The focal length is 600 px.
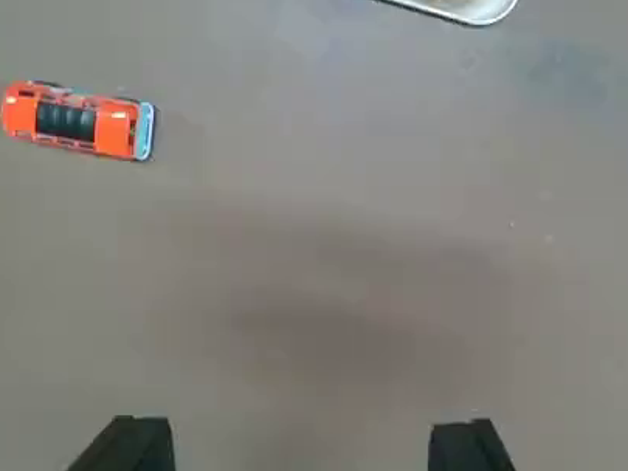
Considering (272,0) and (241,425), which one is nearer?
(272,0)

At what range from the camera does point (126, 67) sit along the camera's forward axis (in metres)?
0.554

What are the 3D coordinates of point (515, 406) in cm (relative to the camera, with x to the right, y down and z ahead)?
(20.7, 17.6, 60.2)

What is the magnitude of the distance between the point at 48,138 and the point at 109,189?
7.4 cm

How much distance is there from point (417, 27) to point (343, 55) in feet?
0.234

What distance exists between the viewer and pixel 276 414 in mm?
615

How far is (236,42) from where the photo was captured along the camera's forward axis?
0.545m

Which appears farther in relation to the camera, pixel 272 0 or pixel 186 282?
pixel 186 282

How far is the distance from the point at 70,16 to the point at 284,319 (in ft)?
1.118

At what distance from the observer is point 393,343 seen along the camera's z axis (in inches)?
23.41

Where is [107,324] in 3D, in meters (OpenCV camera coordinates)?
(-0.203, 0.088, 0.603)

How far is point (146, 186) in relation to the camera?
0.574 meters

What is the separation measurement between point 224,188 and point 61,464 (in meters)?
0.343

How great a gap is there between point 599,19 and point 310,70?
0.264 m

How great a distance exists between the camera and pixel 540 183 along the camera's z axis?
557 millimetres

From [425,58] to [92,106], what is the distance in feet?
0.964

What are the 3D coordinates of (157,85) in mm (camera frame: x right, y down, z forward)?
(-142, -136, 556)

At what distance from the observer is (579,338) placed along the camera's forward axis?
1.919 ft

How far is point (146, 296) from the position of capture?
0.595 metres

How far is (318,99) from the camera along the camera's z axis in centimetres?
55.2

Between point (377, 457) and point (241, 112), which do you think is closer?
point (241, 112)
